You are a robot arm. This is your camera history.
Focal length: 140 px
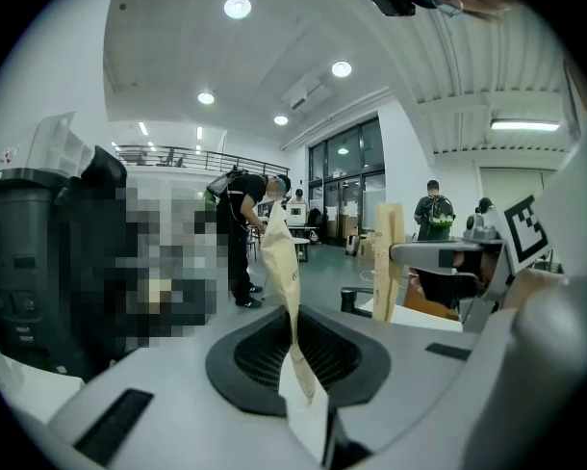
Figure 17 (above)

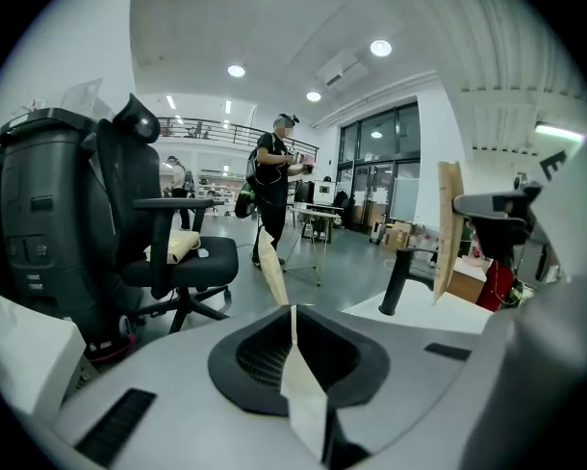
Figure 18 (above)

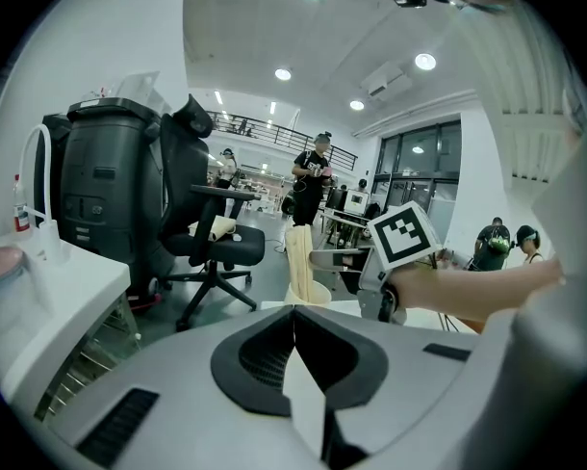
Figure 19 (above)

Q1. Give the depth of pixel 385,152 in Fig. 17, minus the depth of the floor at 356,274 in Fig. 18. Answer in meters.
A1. 1.58 metres

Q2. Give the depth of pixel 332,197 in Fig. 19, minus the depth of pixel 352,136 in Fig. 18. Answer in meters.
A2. -1.65 metres

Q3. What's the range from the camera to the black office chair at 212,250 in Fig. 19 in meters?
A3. 0.59 metres

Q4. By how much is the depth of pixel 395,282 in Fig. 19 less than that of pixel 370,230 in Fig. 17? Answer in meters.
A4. 3.99 metres

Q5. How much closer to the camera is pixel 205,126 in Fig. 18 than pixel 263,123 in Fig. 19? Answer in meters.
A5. 0.71 metres

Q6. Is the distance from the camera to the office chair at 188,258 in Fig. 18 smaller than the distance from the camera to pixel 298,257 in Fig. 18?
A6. yes

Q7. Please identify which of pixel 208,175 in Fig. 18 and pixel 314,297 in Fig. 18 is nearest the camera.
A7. pixel 314,297 in Fig. 18

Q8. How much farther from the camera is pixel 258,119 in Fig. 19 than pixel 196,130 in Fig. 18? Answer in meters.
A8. 0.97 metres

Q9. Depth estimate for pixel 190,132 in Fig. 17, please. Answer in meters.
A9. 3.98 metres

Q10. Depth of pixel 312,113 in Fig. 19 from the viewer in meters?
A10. 4.68 metres

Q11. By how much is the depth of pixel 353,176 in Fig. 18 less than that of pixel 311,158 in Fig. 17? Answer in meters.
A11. 0.84 metres

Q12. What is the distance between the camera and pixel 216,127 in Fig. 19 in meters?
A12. 4.00 metres

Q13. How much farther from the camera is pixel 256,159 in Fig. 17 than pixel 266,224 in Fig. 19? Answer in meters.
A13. 1.98 metres

